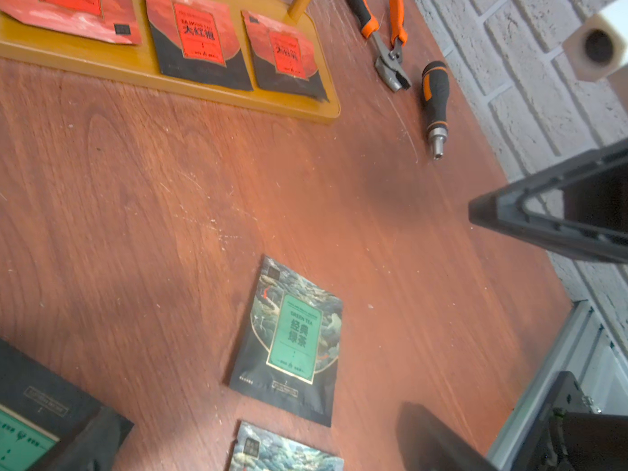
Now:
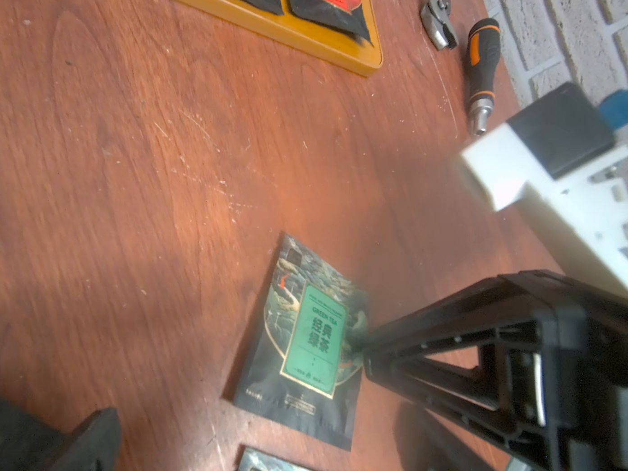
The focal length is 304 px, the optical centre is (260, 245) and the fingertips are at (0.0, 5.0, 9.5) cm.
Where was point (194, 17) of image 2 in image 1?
[185, 102]
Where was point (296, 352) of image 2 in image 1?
[278, 347]
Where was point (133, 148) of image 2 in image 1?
[146, 203]
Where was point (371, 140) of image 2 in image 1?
[336, 175]
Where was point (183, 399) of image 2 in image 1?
[191, 384]
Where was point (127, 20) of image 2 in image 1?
[137, 113]
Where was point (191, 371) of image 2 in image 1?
[196, 363]
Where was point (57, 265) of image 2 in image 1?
[97, 289]
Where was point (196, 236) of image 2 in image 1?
[195, 262]
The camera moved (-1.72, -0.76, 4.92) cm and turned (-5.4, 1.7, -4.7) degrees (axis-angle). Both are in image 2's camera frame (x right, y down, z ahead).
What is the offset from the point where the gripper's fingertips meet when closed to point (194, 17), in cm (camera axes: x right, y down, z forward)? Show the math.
In image 1: (185, 102)
Lens distortion: small
Corrected for the turn = (185, 102) rotated by (5.4, -1.7, 4.7) degrees = (185, 57)
Disparity in y = 57 - 17 = 40 px
Pixels from centre = 57 - 245 = -188 px
Depth = (focal length * move down - pixels from centre * move ahead) / disparity = (304 * (-0.76) - (-188) * 4.92) / 40 = (-231.04 - (-924.96)) / 40 = 693.92 / 40 = 17.3 cm
Right of the camera: about -3.7 cm
Down from the camera: about -12.2 cm
From the fingertips = (right, down, depth) - fingertips = (-3.7, -12.2, 17.3) - (0.0, 5.0, 9.5) = (-3.7, -17.2, 7.8) cm
Would closing now pinch that exact spot? no
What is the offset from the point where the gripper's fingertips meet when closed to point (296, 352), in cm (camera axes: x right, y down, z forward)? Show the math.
In image 1: (278, 347)
Lens distortion: small
Corrected for the turn = (278, 347) rotated by (5.4, -1.7, 4.7) degrees = (262, 317)
Disparity in y = 317 - 352 = -35 px
Pixels from centre = 317 - 245 = 72 px
Depth = (focal length * move down - pixels from centre * move ahead) / disparity = (304 * (-0.76) - 72 * 4.92) / (-35) = (-231.04 - 354.24) / (-35) = -585.28 / (-35) = 16.7 cm
Right of the camera: about 2.0 cm
Down from the camera: about 5.5 cm
From the fingertips = (right, down, depth) - fingertips = (2.0, 5.5, 16.7) - (0.0, 5.0, 9.5) = (2.0, 0.5, 7.2) cm
Would closing now pinch that exact spot? no
